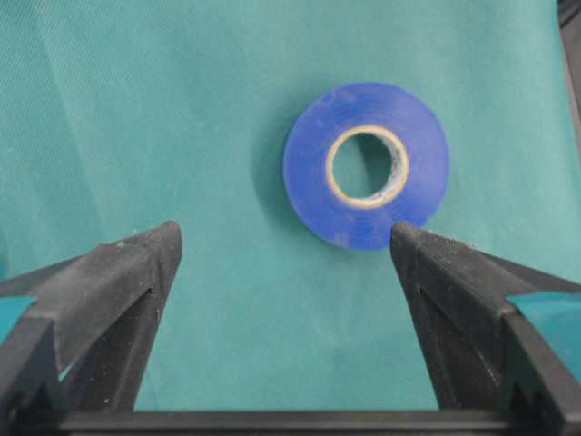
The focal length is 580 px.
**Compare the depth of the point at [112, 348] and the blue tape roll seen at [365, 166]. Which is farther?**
the blue tape roll seen at [365, 166]

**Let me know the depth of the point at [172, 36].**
0.270 meters

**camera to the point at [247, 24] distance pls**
0.272 meters

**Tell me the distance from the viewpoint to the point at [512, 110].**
0.284 meters

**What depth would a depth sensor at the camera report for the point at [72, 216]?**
0.275 meters

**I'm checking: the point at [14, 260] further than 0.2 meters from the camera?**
yes

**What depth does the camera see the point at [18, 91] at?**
0.267 meters

